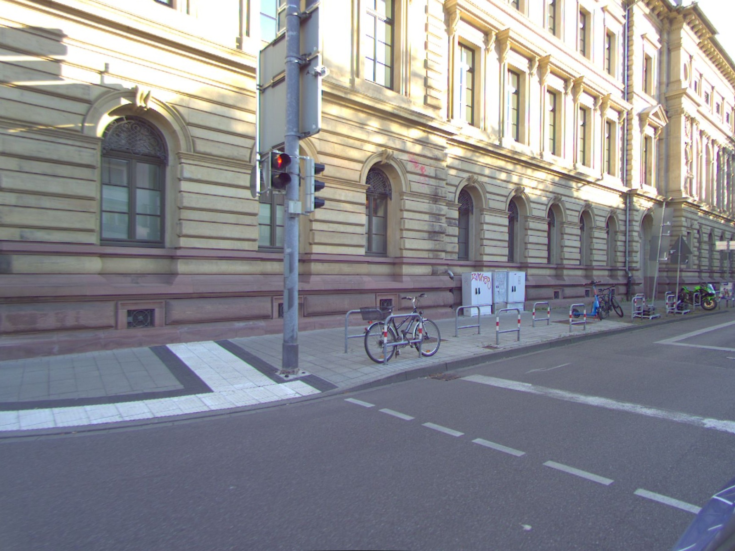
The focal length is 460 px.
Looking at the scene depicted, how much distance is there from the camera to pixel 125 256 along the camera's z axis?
28.0 ft

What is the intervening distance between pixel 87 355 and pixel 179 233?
2721 millimetres

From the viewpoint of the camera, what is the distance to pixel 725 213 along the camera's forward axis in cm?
3335

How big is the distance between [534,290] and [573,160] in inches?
265

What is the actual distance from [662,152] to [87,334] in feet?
101

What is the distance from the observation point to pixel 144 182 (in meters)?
9.67

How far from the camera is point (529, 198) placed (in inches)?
710

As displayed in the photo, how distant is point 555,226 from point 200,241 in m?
16.2

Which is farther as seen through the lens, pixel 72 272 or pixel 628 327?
pixel 628 327

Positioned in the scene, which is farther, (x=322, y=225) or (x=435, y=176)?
(x=435, y=176)

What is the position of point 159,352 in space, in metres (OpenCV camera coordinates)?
(-3.56, 1.27, 7.77)

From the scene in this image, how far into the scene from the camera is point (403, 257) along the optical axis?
12885 mm

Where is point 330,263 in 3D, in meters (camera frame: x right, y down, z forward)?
(-0.93, -0.28, 11.19)

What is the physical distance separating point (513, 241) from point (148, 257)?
1400 cm

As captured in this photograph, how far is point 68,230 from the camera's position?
301 inches

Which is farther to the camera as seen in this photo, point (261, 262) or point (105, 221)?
point (261, 262)

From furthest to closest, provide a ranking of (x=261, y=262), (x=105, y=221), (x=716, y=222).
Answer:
1. (x=716, y=222)
2. (x=261, y=262)
3. (x=105, y=221)

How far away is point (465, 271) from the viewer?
14.9m

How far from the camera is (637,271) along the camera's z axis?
24411mm

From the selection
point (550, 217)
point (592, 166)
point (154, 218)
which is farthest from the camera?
point (592, 166)

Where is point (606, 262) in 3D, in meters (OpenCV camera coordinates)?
(11.91, -0.61, 22.89)

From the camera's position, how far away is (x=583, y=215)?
22029mm

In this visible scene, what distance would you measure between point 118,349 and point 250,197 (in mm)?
3913
